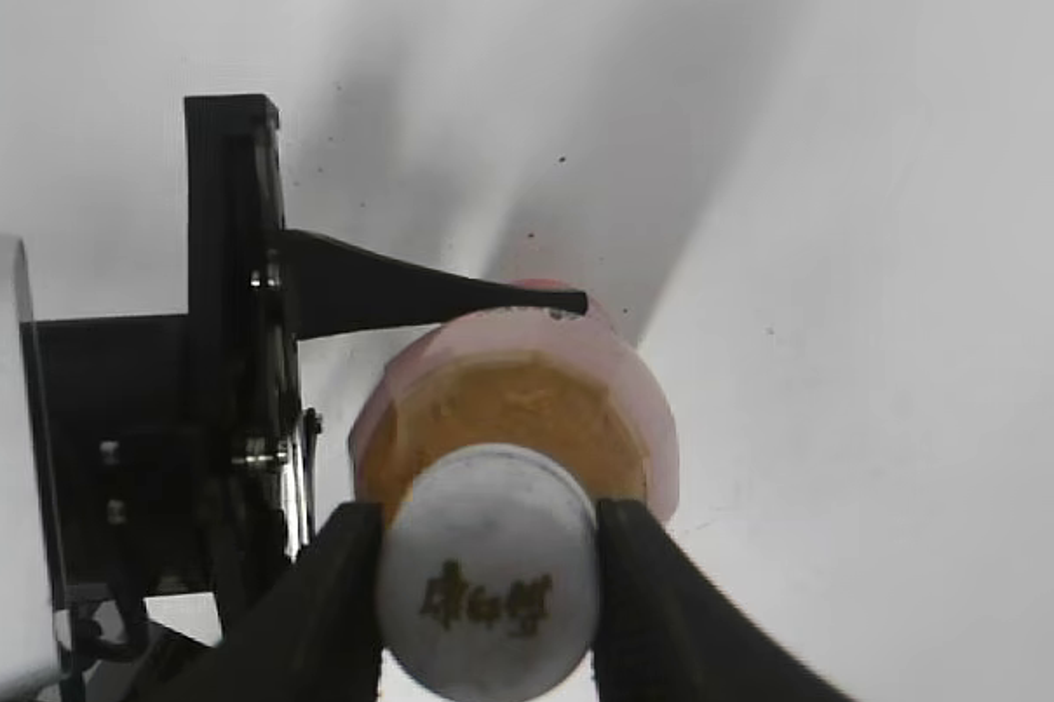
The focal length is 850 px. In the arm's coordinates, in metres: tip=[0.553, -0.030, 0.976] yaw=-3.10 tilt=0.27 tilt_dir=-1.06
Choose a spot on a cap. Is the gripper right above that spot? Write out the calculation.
Cap: at (488, 598)
Spot straight below the gripper: (492, 565)
Error right in the picture ≈ 0.001 m
Error up in the picture ≈ 0.004 m
Picture right, in the arm's axes = (cos(yaw), sin(yaw)) = (cos(-3.10), sin(-3.10)) = (-0.999, -0.042)
Picture up, in the arm's axes = (-sin(yaw), cos(yaw)) = (0.042, -0.999)
Move = error right × picture right + error up × picture up = 0.001 × (-0.999, -0.042) + 0.004 × (0.042, -0.999) = (-0.001, -0.004) m
New position = tip + move = (0.553, -0.030) + (-0.001, -0.004) = (0.552, -0.034) m
Length of the move = √((-0.001)² + (-0.004)²) = 0.004 m
Lined up (within 0.02 m)? 0.004 < 0.02, so yes
